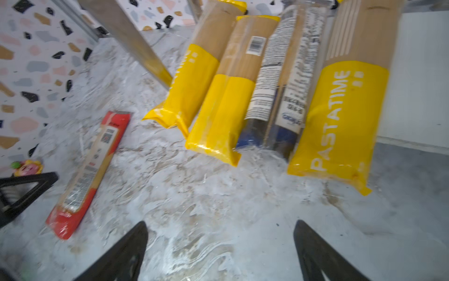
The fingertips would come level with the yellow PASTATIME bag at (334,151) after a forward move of 3.3 in.
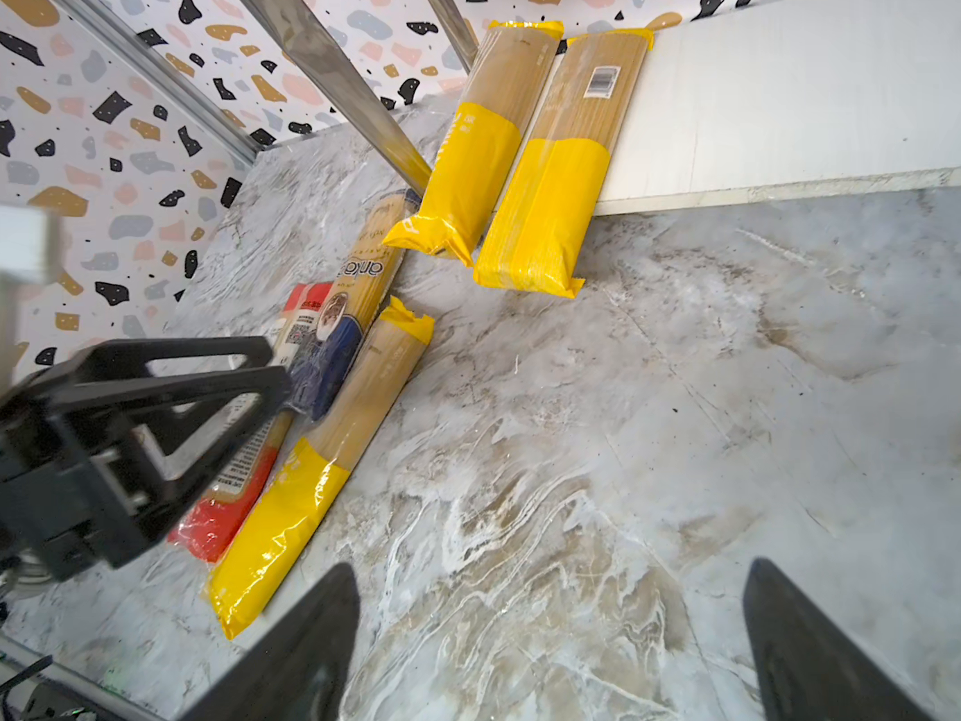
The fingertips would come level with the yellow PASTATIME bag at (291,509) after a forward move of 9.4 in.
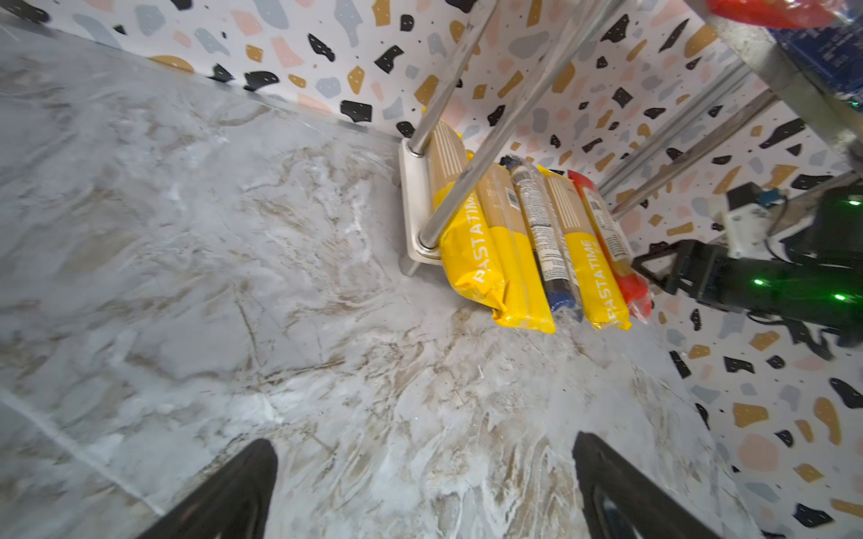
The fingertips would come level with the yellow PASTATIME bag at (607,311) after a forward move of 11.7 in.
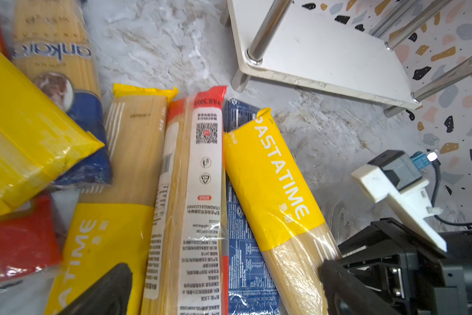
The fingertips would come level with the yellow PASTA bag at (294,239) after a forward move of 3.9 in.
